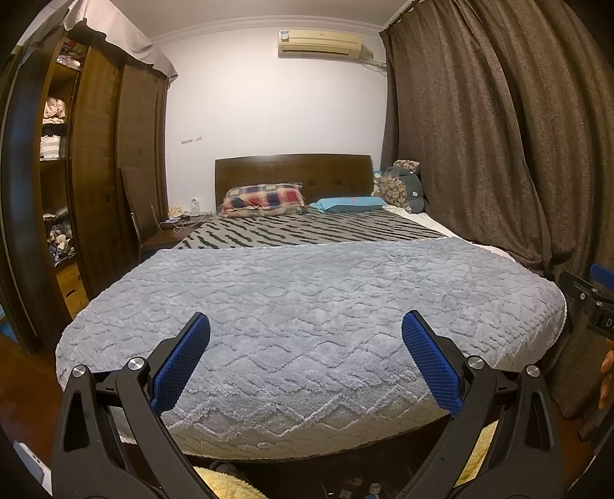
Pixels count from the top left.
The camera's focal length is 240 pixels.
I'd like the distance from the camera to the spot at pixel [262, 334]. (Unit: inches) It's roughly 16.9 in from the lens.
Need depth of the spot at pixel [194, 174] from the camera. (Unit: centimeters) Close to 199.0 cm.
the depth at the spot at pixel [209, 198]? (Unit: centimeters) I'd estimate 206.6 cm.
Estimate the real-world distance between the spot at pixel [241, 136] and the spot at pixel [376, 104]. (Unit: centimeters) Estimated: 136.3 cm.
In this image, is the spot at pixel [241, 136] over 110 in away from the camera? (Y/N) N
